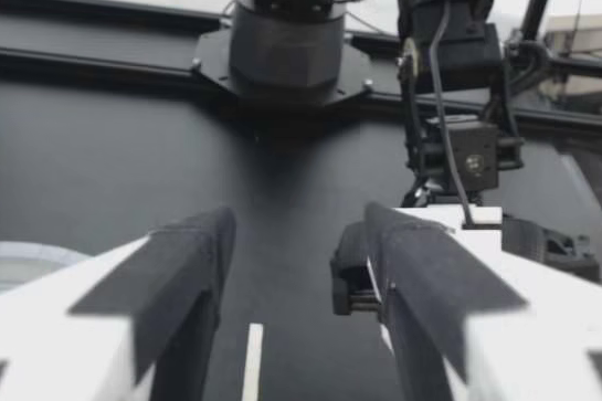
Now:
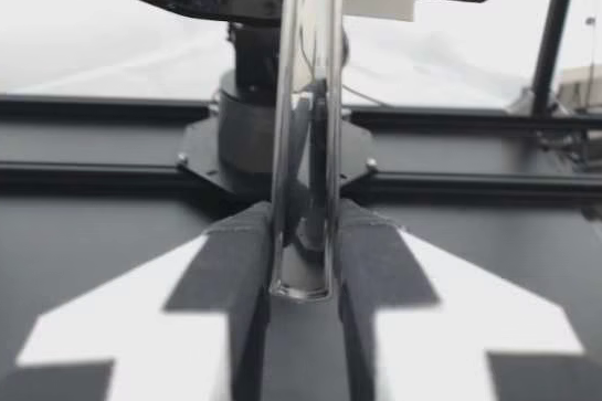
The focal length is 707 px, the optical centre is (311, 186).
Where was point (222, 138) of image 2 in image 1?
[234, 48]
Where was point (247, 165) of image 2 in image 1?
[256, 74]
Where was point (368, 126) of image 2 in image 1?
[367, 50]
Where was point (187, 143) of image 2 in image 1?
[199, 49]
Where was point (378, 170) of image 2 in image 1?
[373, 90]
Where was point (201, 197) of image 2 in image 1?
[211, 99]
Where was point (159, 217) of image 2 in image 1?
[173, 113]
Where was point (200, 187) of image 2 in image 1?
[211, 90]
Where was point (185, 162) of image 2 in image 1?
[198, 67]
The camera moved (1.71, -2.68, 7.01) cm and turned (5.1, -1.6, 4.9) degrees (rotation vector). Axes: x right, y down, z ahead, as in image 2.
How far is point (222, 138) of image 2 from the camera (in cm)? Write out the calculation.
In image 1: (234, 48)
Lens distortion: small
Corrected for the turn = (234, 48) rotated by (-5.1, 1.6, -4.9) degrees = (246, 119)
Disparity in x = 246 - 222 = 24 px
Pixels from centre = 246 - 311 = -65 px
Depth = (focal length * move right - pixels from centre * move ahead) / disparity = (707 * 1.71 - (-65) * 7.01) / 24 = (1208.97 - (-455.65)) / 24 = 1664.62 / 24 = 69.4 cm
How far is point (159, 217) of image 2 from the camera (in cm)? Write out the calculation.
In image 1: (173, 113)
Lens distortion: small
Corrected for the turn = (173, 113) rotated by (-5.1, 1.6, -4.9) degrees = (191, 187)
Disparity in x = 191 - 159 = 32 px
Pixels from centre = 191 - 311 = -120 px
Depth = (focal length * move right - pixels from centre * move ahead) / disparity = (707 * 1.71 - (-120) * 7.01) / 32 = (1208.97 - (-841.2)) / 32 = 2050.17 / 32 = 64.1 cm
